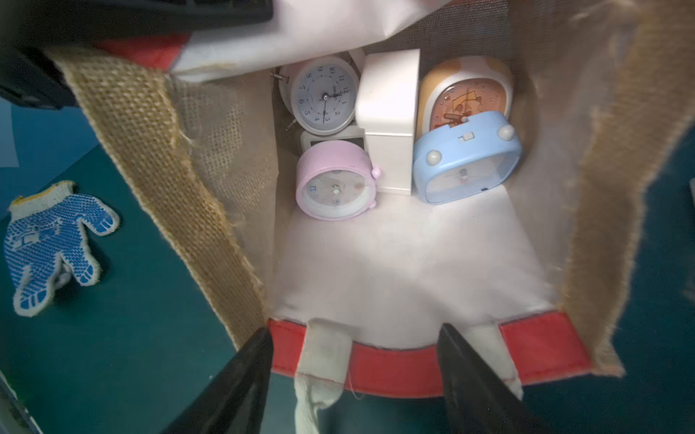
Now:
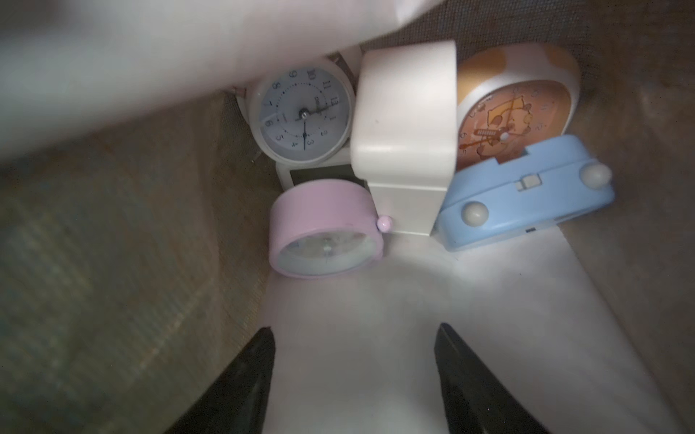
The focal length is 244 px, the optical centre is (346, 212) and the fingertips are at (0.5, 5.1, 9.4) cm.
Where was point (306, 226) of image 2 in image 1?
[324, 164]
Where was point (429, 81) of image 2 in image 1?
[404, 69]
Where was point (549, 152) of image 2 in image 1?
[481, 119]
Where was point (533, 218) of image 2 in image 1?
[469, 159]
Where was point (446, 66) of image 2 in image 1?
[414, 61]
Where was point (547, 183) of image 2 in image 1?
[477, 137]
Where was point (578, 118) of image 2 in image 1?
[516, 110]
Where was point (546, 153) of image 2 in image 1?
[479, 120]
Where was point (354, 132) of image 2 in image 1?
[357, 100]
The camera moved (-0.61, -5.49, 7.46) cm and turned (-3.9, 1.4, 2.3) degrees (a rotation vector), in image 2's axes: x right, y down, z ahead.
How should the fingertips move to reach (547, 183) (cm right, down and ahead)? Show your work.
In image 1: (477, 137)
Lens distortion: small
Without the rotation = (477, 137) rotated by (3.9, -1.4, -2.3) degrees = (469, 114)
Shift in x = 469 - 547 = -78 px
Pixels from centre = 469 - 346 = 123 px
Depth = (focal length · move right - pixels from centre · move ahead) / shift = (244 · (-0.61) - 123 · 7.46) / (-78) = (-148.84 - 917.58) / (-78) = -1066.42 / (-78) = 13.7 cm
Right of the camera = (x - centre x) · depth / focal length = (547 - 346) · 13.7 / 244 = 11.3 cm
Down from the camera = (y - centre y) · depth / focal length = (183 - 212) · 13.7 / 244 = -1.6 cm
From the fingertips = (right, down, depth) - fingertips = (11.3, -1.6, 13.7) - (0.5, 5.1, 9.4) = (10.8, -6.7, 4.3) cm
Would closing now pinch that exact spot? no
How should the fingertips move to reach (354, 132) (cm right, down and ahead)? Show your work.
In image 1: (357, 100)
Lens distortion: small, but non-square pixels can throw off triangulation
Depth by eye ≈ 10.6 cm
Right of the camera ≈ 0.4 cm
Down from the camera ≈ -3.2 cm
From the fingertips = (right, down, depth) - fingertips = (0.4, -3.2, 10.6) - (0.5, 5.1, 9.4) = (-0.1, -8.3, 1.2) cm
Would closing now pinch that exact spot? no
